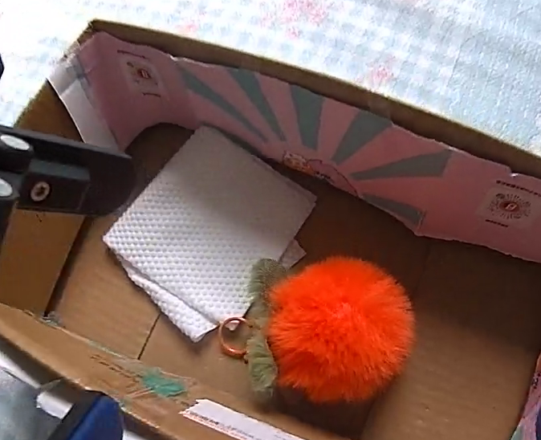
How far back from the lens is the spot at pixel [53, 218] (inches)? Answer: about 11.2 inches
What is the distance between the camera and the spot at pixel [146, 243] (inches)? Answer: about 11.6 inches
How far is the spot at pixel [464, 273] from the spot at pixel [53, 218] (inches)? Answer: about 9.9 inches
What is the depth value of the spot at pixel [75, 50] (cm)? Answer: about 25.7 centimetres
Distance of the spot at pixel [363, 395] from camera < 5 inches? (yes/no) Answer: no
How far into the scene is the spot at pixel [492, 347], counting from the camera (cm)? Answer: about 25.5 centimetres
